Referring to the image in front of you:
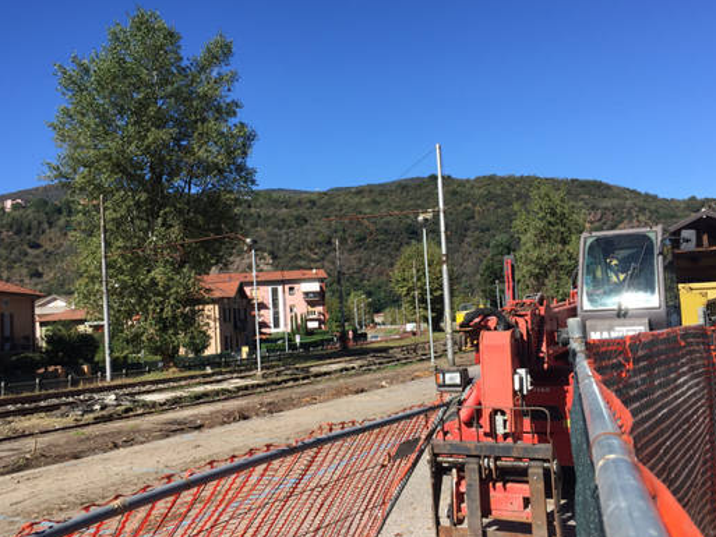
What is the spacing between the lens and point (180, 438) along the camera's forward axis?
1438 centimetres

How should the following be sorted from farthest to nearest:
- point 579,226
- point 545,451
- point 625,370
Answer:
1. point 579,226
2. point 545,451
3. point 625,370

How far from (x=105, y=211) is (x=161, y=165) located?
3639 millimetres

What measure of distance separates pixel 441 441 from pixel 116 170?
29.1 metres

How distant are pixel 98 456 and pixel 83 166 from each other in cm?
2217

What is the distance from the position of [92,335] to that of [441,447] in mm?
36900

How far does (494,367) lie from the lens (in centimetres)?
602

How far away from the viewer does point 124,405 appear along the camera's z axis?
66.7ft

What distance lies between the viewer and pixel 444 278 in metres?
24.7

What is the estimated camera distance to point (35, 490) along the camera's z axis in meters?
10.3

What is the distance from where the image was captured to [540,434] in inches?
255

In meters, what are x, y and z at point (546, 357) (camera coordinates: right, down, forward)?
(2.36, 1.12, 7.82)

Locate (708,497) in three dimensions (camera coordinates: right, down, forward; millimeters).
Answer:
(2481, 1621, 4403)

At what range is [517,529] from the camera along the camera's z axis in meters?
6.42

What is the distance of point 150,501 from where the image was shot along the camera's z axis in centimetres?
317

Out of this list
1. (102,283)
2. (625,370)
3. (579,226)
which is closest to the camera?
(625,370)

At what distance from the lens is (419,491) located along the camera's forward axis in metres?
8.19

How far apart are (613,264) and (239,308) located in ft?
225

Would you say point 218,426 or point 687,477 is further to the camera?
point 218,426

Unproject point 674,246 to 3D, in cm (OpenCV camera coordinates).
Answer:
(512, -36, 1003)

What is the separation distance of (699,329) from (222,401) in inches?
700

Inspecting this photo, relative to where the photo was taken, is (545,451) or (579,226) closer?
(545,451)

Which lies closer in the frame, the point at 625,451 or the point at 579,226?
the point at 625,451
